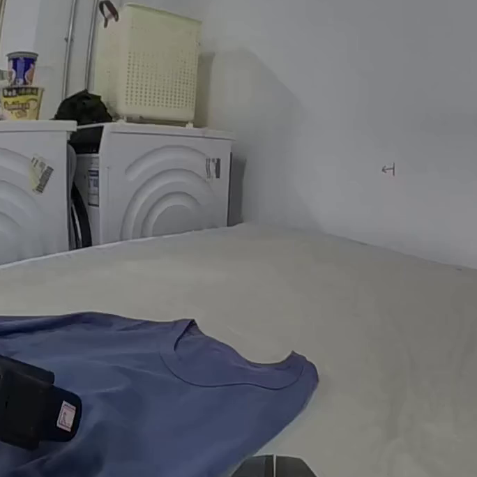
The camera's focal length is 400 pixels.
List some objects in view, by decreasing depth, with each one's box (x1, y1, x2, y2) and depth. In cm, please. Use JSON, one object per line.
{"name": "cream plastic basket", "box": [93, 3, 201, 123], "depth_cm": 131.0}
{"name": "white washing machine", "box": [75, 123, 234, 244], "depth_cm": 118.0}
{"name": "yellow container", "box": [0, 86, 43, 121], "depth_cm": 86.7}

